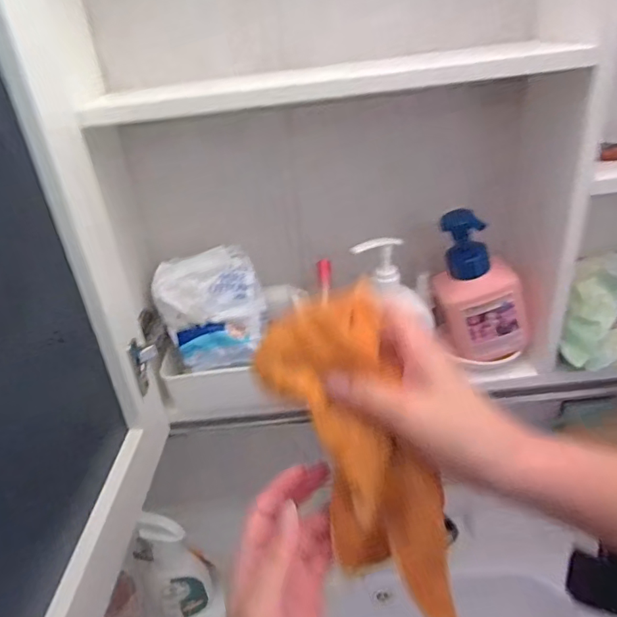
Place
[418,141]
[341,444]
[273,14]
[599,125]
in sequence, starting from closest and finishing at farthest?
[341,444]
[599,125]
[273,14]
[418,141]

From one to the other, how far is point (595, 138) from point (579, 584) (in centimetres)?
34.9

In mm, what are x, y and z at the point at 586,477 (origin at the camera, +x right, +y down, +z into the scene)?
(153, 93, 284)

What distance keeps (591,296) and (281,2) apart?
45.0cm

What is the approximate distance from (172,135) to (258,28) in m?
0.141

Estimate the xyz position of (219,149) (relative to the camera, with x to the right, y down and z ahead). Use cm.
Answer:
(-10.2, -18.1, 54.1)

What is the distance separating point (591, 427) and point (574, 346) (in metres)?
0.256

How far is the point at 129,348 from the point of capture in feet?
1.545

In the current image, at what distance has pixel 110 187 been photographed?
20.74 inches

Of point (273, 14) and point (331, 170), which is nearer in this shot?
point (273, 14)

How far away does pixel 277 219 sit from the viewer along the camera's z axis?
583 millimetres

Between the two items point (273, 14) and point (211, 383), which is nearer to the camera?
point (273, 14)

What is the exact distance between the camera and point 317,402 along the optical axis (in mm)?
316

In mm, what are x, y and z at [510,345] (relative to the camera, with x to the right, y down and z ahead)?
(224, 39, 563)

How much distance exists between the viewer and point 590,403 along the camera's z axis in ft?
2.367

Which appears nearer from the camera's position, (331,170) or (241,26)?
(241,26)

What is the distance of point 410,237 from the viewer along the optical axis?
586 millimetres

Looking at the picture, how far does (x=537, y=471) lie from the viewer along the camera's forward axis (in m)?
0.284

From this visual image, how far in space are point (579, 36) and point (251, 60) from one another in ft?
0.979

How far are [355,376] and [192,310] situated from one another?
26.7cm

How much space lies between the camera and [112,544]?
415mm

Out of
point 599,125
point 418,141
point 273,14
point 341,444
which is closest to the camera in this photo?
point 341,444

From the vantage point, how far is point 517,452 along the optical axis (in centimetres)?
28.5
